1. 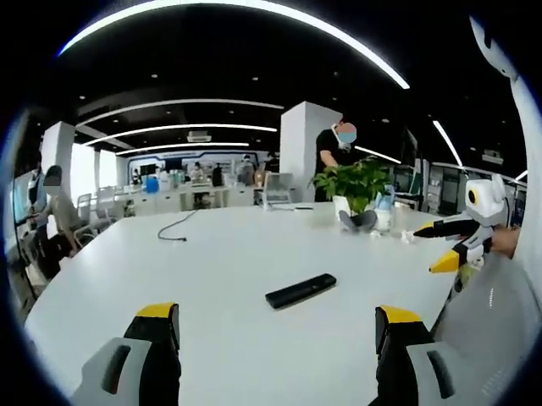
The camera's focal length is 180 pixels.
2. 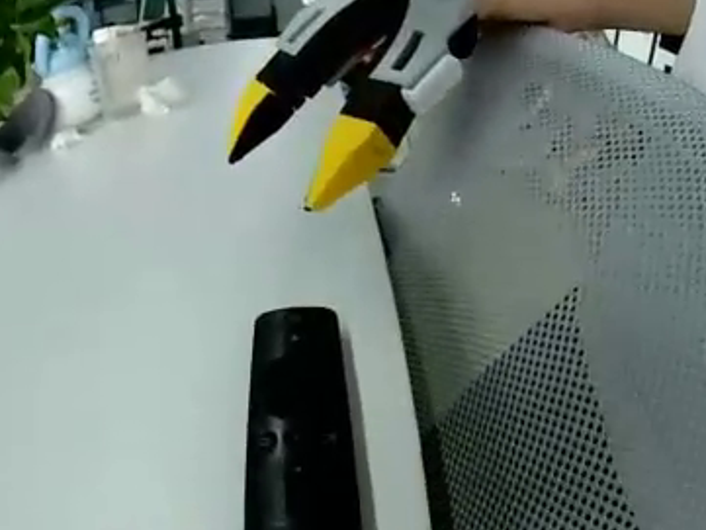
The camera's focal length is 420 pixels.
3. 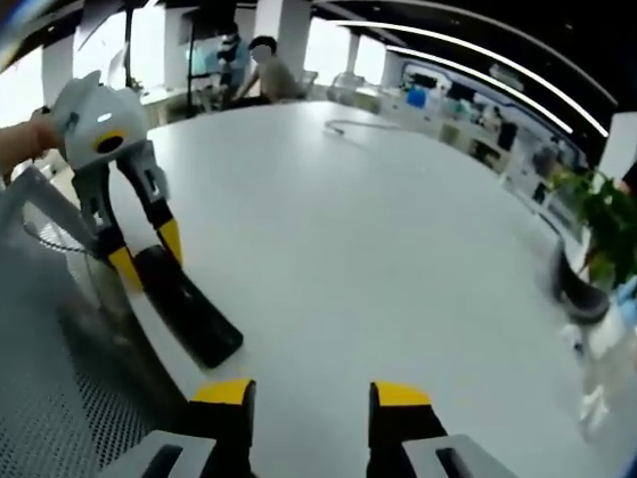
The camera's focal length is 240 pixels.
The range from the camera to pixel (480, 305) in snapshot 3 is 0.23 m.
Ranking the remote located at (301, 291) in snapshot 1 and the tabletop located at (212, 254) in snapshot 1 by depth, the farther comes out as the tabletop.
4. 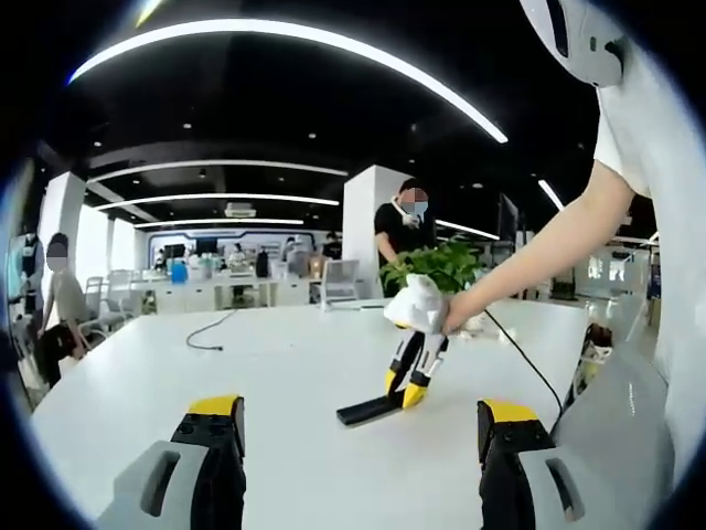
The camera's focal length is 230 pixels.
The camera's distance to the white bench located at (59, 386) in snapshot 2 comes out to 0.15 m.
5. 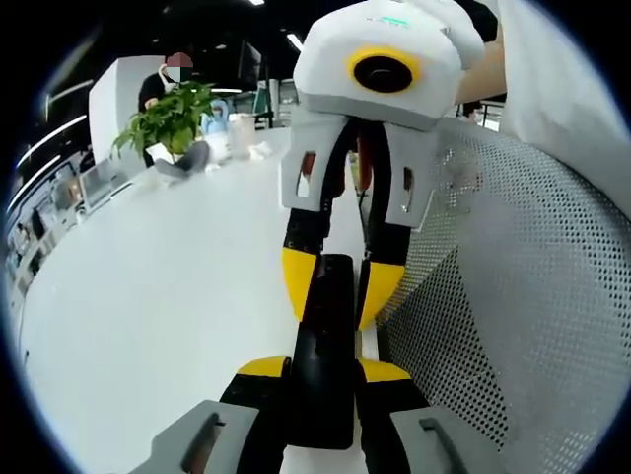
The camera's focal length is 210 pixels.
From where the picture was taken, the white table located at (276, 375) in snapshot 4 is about 0.41 m away.
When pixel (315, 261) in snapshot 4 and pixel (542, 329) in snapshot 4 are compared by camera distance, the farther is pixel (315, 261) in snapshot 4.
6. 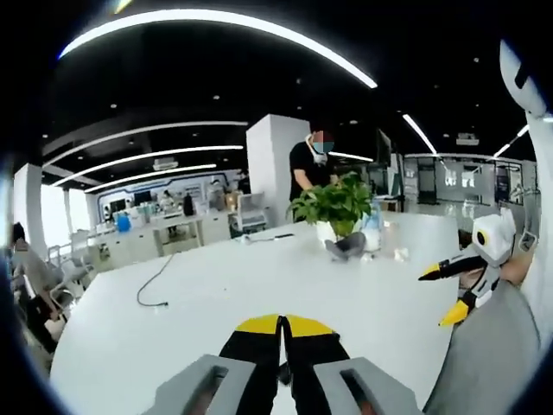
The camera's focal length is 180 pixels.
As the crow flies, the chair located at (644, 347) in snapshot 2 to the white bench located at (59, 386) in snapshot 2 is 0.26 m.
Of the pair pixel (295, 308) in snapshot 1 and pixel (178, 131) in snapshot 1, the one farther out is pixel (178, 131) in snapshot 1.
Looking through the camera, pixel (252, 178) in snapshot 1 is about 3.49 m away.
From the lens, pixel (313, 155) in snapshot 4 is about 2.91 m away.
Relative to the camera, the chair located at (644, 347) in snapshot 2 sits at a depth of 0.14 m.
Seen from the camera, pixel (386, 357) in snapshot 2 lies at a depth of 0.18 m.
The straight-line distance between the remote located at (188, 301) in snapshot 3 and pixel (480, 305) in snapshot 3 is 0.31 m.
